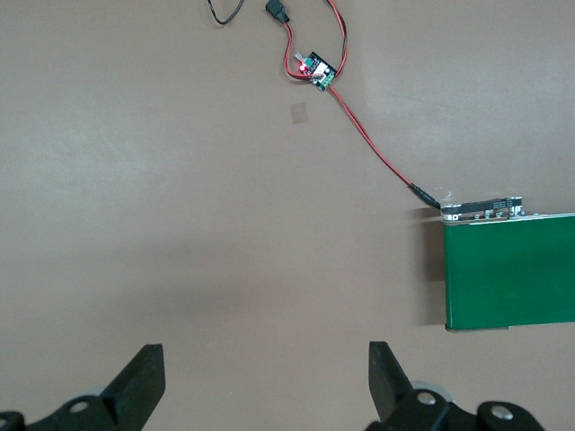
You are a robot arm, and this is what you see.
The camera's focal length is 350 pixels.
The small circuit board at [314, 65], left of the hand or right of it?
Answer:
Right, that's it.
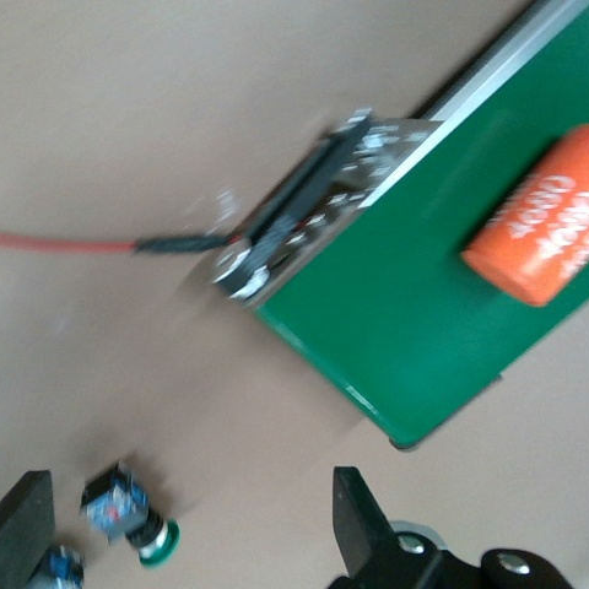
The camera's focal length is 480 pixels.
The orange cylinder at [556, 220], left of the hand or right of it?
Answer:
Right, that's it.
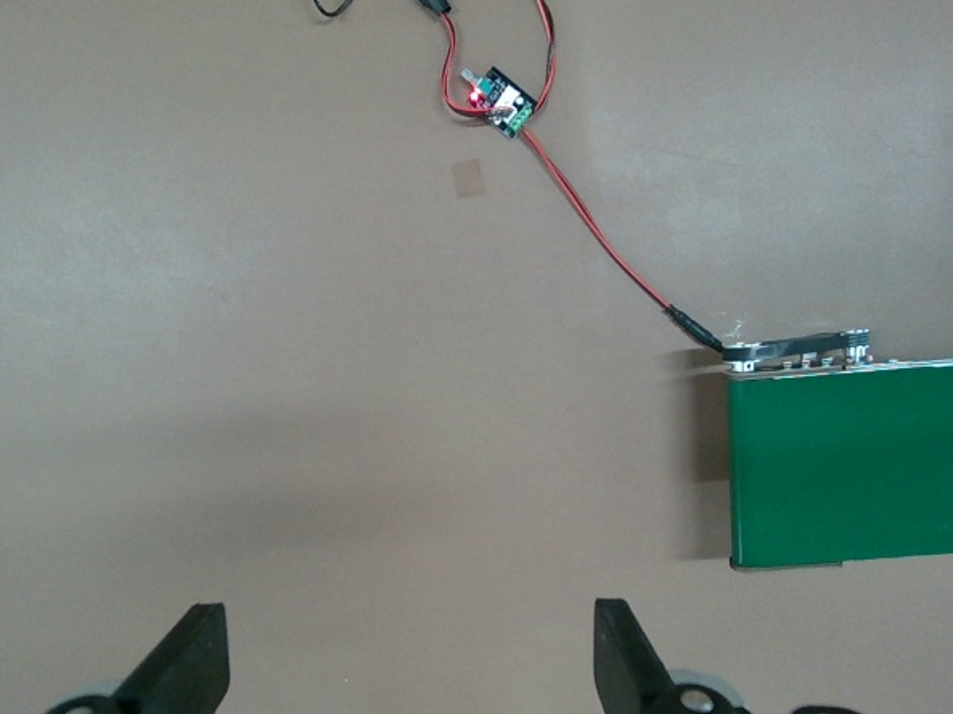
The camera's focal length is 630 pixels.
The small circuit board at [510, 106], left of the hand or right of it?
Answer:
Right, that's it.
